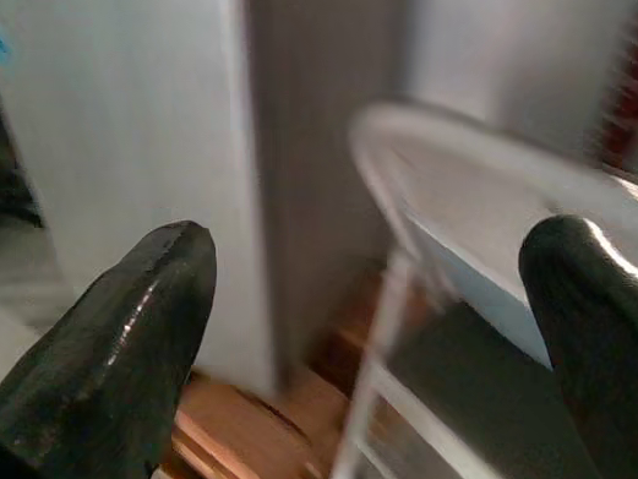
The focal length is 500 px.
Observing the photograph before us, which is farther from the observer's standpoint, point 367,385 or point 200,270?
point 367,385

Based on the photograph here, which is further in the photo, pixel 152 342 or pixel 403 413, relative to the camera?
pixel 403 413

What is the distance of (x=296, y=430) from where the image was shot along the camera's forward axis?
751 millimetres

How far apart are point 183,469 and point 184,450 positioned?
44 millimetres

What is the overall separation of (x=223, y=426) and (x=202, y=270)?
27.88 inches

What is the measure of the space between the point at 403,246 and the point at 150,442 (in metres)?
0.442

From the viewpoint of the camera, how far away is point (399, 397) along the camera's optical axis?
55.8cm

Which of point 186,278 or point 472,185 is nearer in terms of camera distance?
point 186,278

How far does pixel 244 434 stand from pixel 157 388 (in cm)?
70.8

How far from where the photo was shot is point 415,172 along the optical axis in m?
0.372

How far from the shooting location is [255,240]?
0.557 m

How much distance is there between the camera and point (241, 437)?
72.0 cm

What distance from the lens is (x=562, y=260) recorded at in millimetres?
84

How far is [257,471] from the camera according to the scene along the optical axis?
679 mm

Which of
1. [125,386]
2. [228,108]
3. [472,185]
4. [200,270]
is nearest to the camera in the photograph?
[125,386]

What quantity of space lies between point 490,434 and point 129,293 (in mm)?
508

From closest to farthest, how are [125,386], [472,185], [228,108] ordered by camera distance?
[125,386] < [472,185] < [228,108]

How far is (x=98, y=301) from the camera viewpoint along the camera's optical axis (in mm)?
69

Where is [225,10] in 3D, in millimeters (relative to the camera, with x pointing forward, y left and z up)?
(423, 82, 200)

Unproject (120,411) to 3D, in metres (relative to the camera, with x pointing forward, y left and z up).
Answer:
(0.064, 0.025, -0.022)

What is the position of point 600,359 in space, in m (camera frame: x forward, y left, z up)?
(0.074, -0.043, -0.018)

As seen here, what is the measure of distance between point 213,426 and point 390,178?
513 mm

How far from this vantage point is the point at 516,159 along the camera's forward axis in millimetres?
288
